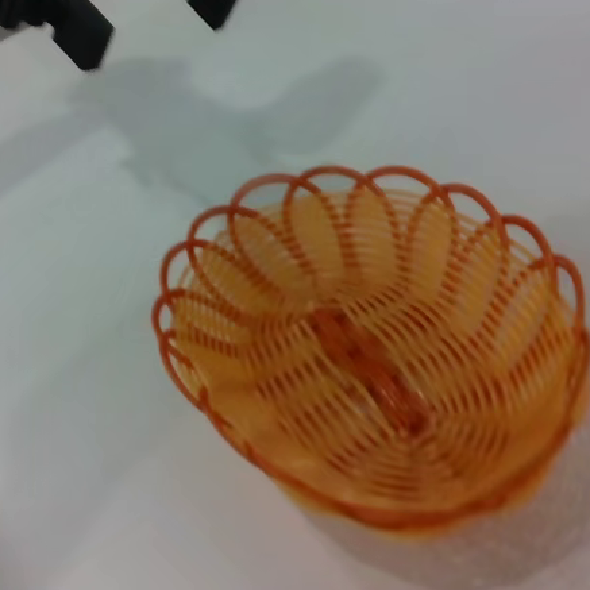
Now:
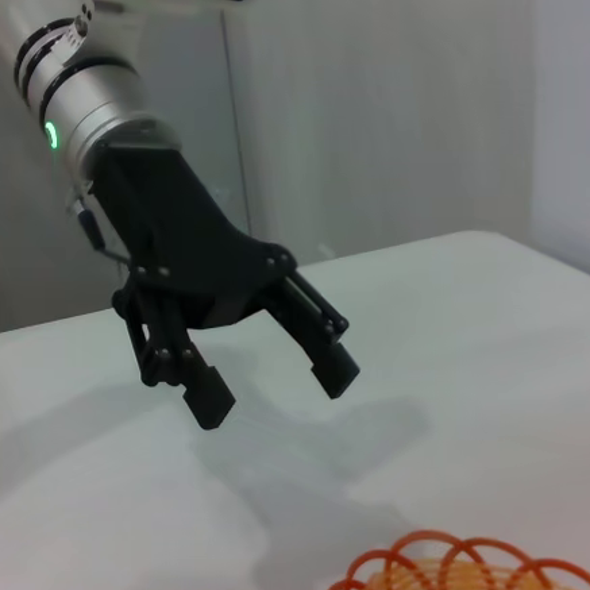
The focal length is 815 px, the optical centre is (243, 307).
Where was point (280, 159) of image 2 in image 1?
out of view
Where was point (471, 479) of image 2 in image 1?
[330, 131]
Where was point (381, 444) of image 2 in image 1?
[240, 121]
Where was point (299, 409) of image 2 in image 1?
[155, 108]
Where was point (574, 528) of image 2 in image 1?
[429, 150]
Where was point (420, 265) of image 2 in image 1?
out of view
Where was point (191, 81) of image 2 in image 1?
out of view
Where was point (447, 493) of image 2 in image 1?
[307, 150]
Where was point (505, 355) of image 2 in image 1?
[361, 2]
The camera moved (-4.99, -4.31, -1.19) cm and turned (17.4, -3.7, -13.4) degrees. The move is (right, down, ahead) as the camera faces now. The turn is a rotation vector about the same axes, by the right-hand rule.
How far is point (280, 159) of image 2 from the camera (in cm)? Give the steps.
Same point in image 1: out of view, so can't triangulate
Estimated depth ≈ 170.4 cm
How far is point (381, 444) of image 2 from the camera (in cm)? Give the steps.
Same point in image 1: (240, 121)
Lens distortion: small
Corrected for the turn = (240, 121) rotated by (-17.4, 3.7, 13.4) degrees = (306, 380)
Shift in x = 306 − 381 = -75 px
Pixels from centre = 306 − 243 = 63 px
Depth = (focal length × move right − pixels from centre × move ahead) ÷ shift = (815 × (-4.99) − 63 × (-1.19)) ÷ (-75) = (-4066.85 − (-74.97)) ÷ (-75) = -3991.88 ÷ (-75) = 53.2 cm
